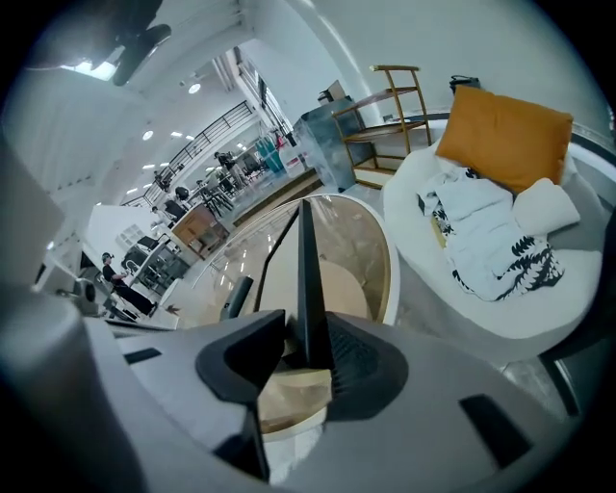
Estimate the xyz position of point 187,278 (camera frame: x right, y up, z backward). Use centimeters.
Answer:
(-212.6, -64.3, -212.2)

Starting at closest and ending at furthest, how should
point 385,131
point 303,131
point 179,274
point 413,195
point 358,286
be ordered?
1. point 358,286
2. point 413,195
3. point 385,131
4. point 303,131
5. point 179,274

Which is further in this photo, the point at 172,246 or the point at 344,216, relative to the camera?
the point at 172,246

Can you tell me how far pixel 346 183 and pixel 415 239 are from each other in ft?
3.501

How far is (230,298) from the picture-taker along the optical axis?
24.3 centimetres

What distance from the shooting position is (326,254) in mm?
546

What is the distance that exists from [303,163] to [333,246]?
2.052 m

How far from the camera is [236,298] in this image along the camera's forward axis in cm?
24.0

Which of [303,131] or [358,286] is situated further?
[303,131]

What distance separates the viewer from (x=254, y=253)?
0.586 m

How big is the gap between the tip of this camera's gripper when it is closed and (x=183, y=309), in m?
0.299

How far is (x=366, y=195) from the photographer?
113.1cm

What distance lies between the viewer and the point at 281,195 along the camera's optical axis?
2055 millimetres

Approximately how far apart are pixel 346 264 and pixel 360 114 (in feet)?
4.699

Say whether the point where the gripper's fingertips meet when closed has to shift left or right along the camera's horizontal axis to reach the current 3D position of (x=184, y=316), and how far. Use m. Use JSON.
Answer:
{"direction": "left", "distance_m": 0.257}

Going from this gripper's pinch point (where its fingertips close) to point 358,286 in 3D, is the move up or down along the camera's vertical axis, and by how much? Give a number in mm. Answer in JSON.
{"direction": "down", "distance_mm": 84}

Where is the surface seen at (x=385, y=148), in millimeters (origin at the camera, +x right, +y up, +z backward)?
(727, 867, -1104)

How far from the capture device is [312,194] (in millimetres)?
1774

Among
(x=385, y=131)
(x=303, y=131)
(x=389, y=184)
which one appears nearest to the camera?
(x=389, y=184)

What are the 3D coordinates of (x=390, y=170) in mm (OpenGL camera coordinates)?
(774, 665, -1155)

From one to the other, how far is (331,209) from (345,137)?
3.650ft

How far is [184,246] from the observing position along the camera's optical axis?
243.1 centimetres

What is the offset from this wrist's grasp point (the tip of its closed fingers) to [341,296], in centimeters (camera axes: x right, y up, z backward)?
(11.8, -11.7, -33.4)

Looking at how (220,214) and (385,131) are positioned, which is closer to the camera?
(385,131)

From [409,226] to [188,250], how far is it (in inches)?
134.47

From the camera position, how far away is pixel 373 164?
1.266 metres

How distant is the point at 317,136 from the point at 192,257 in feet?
10.024
